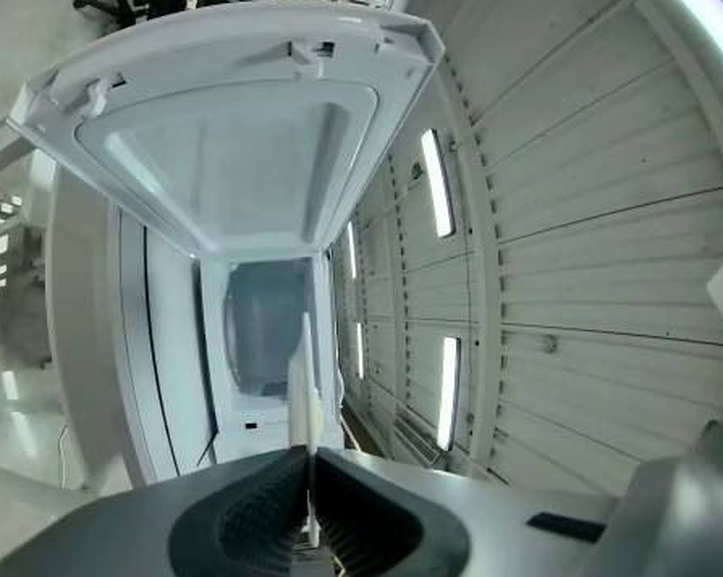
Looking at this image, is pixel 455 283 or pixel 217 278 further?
pixel 455 283

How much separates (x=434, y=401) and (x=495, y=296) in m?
1.66

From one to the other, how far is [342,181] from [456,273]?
2.77 m

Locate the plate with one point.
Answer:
[301,382]

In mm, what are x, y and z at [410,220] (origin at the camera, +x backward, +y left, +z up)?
(-3664, -721, 999)

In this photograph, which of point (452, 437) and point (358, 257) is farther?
point (358, 257)

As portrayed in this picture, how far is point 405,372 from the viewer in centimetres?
379.4

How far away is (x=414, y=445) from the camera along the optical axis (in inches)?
115.88

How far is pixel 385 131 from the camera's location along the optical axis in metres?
0.16

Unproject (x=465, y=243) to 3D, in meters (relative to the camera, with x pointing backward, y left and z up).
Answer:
(-2.622, -1.102, 0.493)

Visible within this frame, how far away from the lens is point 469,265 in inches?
100.73

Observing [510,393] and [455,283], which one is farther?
[455,283]

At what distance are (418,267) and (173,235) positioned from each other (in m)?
3.46

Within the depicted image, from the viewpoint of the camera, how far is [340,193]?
238 mm

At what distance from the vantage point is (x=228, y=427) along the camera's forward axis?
34.3 centimetres

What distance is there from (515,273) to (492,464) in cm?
184.2

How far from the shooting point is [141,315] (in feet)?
0.68

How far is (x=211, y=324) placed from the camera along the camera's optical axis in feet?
1.18
